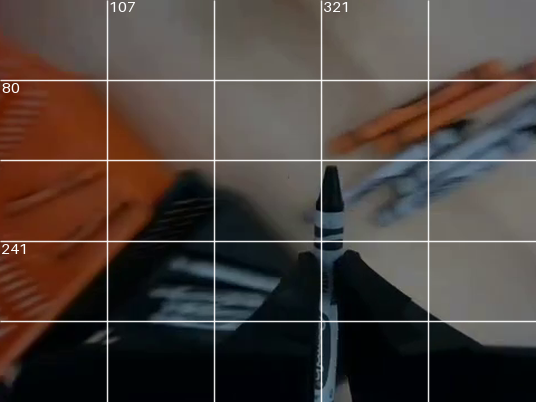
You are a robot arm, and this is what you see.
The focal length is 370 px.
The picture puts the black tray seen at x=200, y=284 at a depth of 209 mm.
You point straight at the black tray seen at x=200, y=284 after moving 64 mm to the left and 62 mm down.
